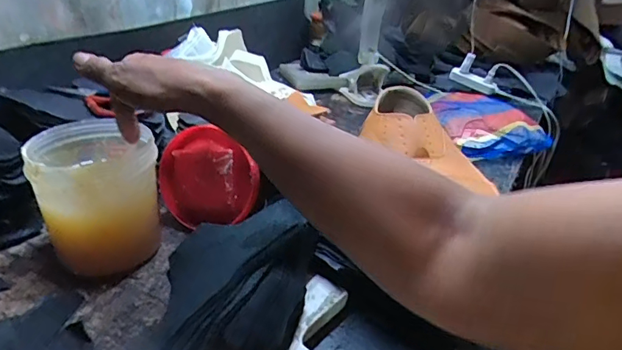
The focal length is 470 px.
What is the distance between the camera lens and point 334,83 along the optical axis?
40.62 inches

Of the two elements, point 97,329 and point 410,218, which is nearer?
point 410,218

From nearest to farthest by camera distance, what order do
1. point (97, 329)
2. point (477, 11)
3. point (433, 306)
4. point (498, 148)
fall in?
point (433, 306) < point (97, 329) < point (498, 148) < point (477, 11)

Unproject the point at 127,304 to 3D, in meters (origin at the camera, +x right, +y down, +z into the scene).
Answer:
(-0.177, 0.125, 0.452)

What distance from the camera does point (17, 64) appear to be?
0.668 m

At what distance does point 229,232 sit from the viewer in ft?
1.433

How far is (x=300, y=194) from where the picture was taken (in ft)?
1.119

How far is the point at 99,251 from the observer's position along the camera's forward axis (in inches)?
18.38

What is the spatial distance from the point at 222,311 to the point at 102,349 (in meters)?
0.120

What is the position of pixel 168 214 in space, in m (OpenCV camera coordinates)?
(-0.171, 0.047, 0.565)

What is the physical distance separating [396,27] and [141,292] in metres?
0.800

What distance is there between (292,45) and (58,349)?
87.2cm

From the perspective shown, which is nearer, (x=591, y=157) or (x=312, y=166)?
(x=312, y=166)

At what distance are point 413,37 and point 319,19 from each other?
0.235 m

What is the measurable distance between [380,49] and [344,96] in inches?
5.84

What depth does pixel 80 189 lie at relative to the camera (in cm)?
42.7

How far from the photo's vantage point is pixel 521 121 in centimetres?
81.3

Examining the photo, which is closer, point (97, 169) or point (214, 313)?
point (214, 313)

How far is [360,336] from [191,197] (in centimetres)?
24.8

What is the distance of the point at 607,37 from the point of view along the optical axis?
4.070ft

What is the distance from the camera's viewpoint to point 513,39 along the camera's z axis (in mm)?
1118

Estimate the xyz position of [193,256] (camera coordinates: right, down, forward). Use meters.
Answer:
(-0.108, 0.075, 0.430)

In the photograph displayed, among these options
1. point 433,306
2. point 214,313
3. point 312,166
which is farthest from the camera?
point 214,313
